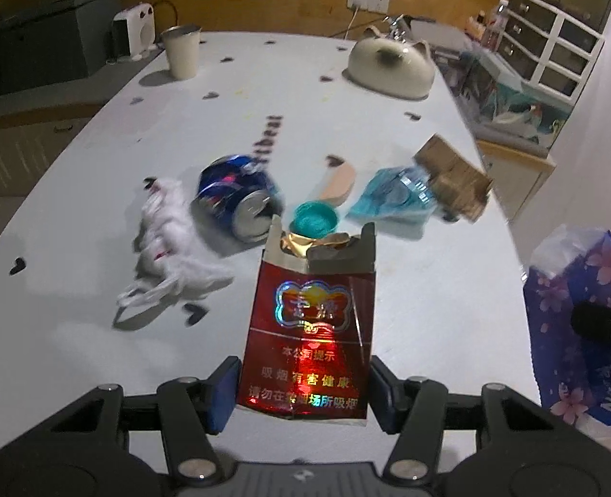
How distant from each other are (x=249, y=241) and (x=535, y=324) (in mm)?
287

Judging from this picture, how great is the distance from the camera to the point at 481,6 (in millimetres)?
1131

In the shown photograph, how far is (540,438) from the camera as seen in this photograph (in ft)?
0.192

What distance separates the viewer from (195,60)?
0.635m

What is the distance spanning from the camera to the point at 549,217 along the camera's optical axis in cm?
105.0

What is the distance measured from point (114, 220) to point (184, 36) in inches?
16.26

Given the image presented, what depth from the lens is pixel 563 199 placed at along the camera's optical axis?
3.193ft

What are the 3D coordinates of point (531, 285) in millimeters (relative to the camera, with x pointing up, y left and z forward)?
(-17, -123, 166)

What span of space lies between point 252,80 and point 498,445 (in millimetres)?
714

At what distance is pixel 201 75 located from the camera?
0.665 metres

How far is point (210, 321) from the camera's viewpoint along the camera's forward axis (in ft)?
1.058

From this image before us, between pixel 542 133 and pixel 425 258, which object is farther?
pixel 542 133

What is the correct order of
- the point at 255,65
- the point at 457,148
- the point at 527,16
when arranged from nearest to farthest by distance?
the point at 457,148
the point at 255,65
the point at 527,16

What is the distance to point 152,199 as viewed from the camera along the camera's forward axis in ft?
1.182

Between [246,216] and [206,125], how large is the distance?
0.258 m

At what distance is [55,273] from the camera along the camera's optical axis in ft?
1.116

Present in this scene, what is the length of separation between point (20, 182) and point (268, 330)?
6.273ft

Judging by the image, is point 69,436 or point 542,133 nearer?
point 69,436

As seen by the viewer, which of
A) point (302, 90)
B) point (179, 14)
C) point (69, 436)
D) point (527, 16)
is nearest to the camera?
point (69, 436)

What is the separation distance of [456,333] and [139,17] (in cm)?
157.1

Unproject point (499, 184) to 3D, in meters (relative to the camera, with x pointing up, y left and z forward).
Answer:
(0.248, -0.711, 1.166)

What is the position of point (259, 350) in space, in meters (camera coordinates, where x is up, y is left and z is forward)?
(-0.038, 0.017, 0.131)

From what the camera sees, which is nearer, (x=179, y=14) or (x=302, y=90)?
(x=302, y=90)
